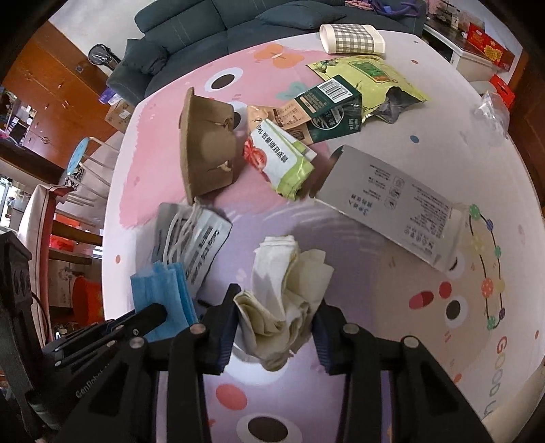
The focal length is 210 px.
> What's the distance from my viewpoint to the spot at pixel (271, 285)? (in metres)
0.094 meters
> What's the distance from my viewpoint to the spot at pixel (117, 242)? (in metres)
0.235 meters
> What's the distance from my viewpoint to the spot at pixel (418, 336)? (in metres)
0.127 meters
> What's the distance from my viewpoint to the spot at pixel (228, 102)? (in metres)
0.241 meters
